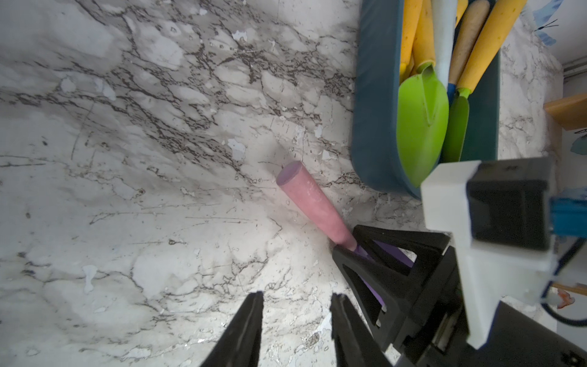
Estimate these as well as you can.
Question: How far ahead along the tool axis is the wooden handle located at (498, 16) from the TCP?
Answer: 8.0 in

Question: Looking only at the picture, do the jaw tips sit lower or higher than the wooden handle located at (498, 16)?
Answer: Lower

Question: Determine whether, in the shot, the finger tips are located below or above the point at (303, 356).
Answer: Above

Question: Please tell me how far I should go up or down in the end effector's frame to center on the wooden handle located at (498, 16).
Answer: Up 5.5 in

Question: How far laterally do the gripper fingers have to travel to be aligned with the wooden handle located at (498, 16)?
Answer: Right 8.3 in

